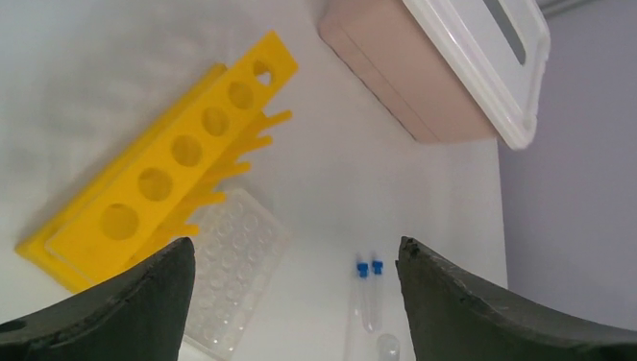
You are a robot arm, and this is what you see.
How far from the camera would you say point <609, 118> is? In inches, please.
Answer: 29.2 in
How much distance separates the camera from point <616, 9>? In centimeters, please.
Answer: 75.3 cm
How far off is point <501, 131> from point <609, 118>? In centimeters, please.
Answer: 38.3 cm
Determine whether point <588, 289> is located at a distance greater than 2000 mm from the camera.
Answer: Nope
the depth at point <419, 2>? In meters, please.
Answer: 0.393 m
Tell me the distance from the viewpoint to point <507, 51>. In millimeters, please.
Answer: 498 mm
